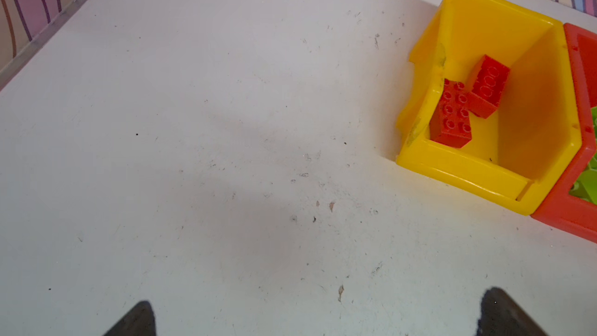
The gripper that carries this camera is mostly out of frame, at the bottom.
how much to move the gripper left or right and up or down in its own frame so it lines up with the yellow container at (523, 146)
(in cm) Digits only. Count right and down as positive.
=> 21.3, 4.3
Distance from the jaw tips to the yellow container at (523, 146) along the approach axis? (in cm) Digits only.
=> 18.9
